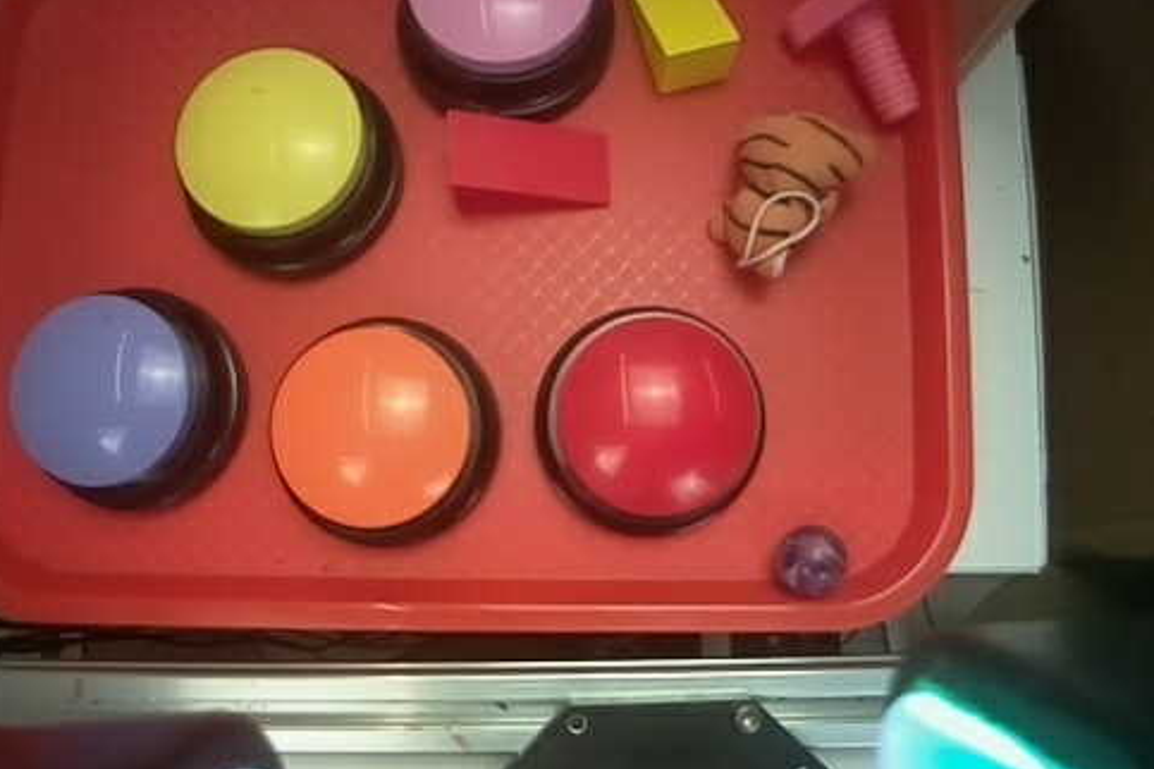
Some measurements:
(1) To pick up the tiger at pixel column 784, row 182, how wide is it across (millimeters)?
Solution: Approximately 59 mm.
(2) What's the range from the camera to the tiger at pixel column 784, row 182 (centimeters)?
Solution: I'd estimate 28.7 cm.
